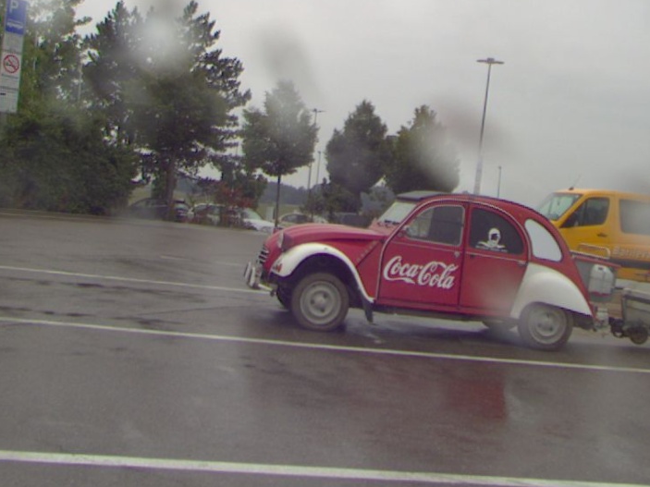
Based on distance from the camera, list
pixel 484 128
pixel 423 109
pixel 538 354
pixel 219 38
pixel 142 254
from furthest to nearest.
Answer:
pixel 219 38
pixel 484 128
pixel 423 109
pixel 142 254
pixel 538 354

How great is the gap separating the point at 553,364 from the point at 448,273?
1.37 meters

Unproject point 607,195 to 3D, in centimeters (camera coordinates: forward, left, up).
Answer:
(2146, -662, 109)

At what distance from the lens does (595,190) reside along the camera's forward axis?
21450 millimetres

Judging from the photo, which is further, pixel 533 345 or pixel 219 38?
pixel 219 38

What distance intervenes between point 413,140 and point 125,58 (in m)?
17.4

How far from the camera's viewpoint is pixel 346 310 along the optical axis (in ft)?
29.9

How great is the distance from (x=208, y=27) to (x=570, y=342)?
4610 cm

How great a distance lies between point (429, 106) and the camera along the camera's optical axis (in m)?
43.5

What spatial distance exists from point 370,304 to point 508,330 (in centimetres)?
228

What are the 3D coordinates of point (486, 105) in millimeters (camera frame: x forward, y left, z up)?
(48987, -8748, 7175)

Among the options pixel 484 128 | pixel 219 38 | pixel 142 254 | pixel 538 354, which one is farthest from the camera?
pixel 219 38

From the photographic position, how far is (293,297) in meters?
9.39

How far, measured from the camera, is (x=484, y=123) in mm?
48945

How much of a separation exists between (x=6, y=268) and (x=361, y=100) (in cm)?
2873

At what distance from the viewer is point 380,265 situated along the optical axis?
9313 mm

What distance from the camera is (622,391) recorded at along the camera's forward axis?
7.83m

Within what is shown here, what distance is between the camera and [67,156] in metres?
24.1

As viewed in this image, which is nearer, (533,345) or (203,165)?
(533,345)

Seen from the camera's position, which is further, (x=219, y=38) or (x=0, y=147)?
(x=219, y=38)

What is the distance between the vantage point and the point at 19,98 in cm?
2328

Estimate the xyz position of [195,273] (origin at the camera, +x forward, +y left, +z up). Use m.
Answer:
(12.84, 1.82, -0.40)

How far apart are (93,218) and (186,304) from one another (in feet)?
43.2
